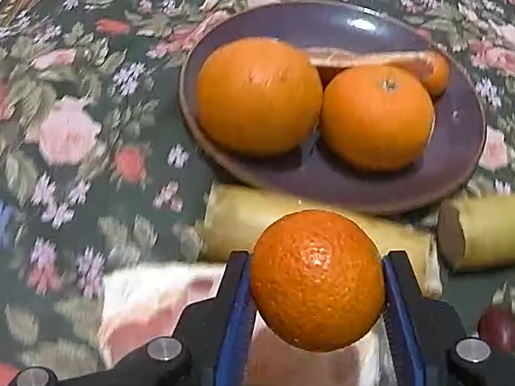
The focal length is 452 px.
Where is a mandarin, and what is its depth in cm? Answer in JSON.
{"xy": [317, 280], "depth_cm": 10.1}
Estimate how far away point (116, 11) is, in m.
0.337
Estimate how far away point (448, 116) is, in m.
0.295
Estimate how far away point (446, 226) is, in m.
0.215
